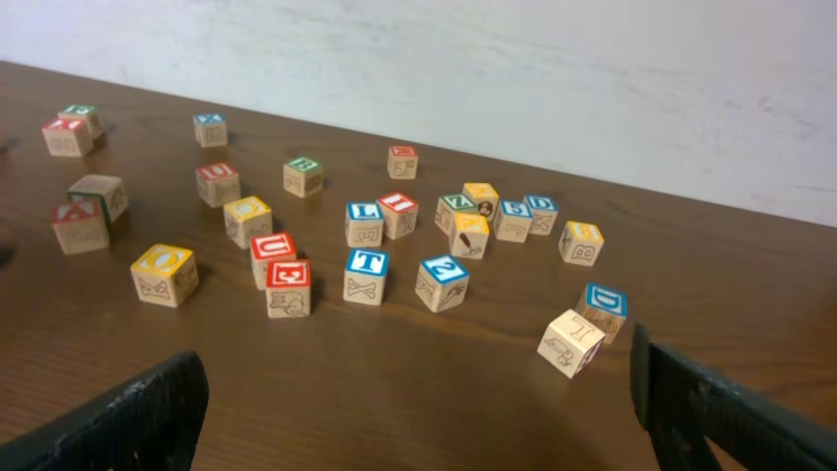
Right or left: which way would the yellow block near (x=245, y=208) need to move to be horizontally centred in the frame?
[1] left [2] right
[2] right
How far should the pale block near (x=442, y=276) move left/right, up/down and forward/back, in the camera's frame, to reach where the yellow block near (x=245, y=208) is?
[1] right: 16.4 centimetres; up: 5.3 centimetres; forward: 3.7 centimetres [2] left: 16.4 centimetres; up: 5.3 centimetres; forward: 3.7 centimetres [3] left: 16.4 centimetres; down: 5.3 centimetres; forward: 3.7 centimetres [4] right: 16.4 centimetres; down: 5.3 centimetres; forward: 3.7 centimetres
[2] left: 16.4 centimetres; up: 5.3 centimetres; forward: 3.7 centimetres
Looking at the gripper camera image, is the pale block near (x=442, y=276) wider than 6.1 centimetres?
[1] No [2] Yes
[1] No
